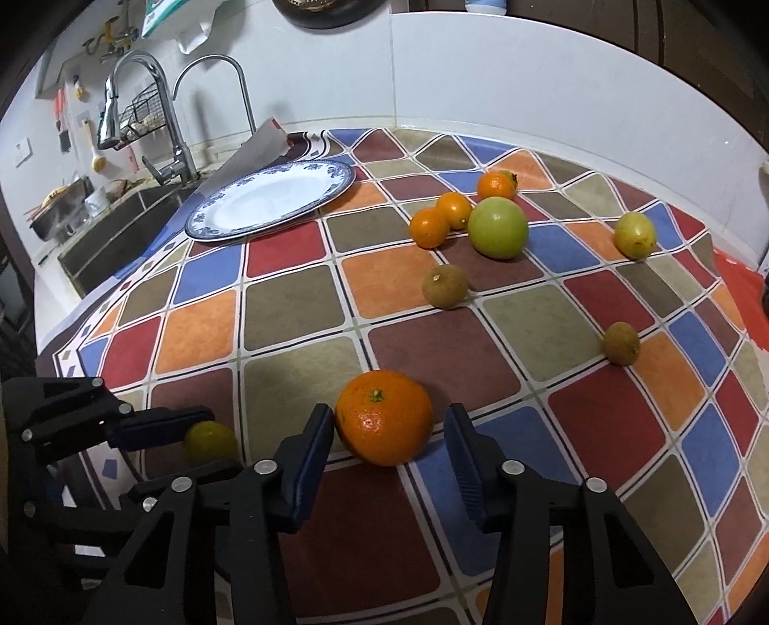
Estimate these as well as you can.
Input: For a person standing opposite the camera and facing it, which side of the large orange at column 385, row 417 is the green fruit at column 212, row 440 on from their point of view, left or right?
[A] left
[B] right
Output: B
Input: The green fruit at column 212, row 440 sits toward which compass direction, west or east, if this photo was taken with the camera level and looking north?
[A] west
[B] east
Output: A
